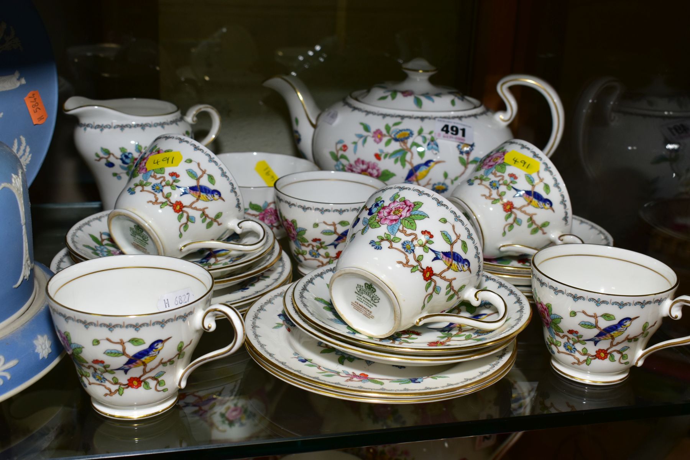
Tell me the distance from the viewpoint to point [30, 36]. Roughly is fine.
744 mm.

How far off is the stacked plate at [379, 362] from whoever took this picture? Roughly is fine.
The stacked plate at [379, 362] sits about 621 mm away.

I'd like to know the distance between the white teacup foot at [134, 410] and the teapot at [408, 126]. Roughly is fine.
My estimate is 314 mm.

Give me the depth of the teapot at [408, 126]. Roughly is fine.
It's about 787 mm away.

Determine whether the teacup at [137, 328] or the teapot lid is closer to the camera.
I'd say the teacup.

Compute the norm of the vector from the teapot lid at [417, 93] to the stacked plate at [379, 362]. Roughly is fine.
About 272 mm, straight-line.

does the white teacup foot at [134, 410] sit further than 1000 mm away from the lens
Yes or no?
no

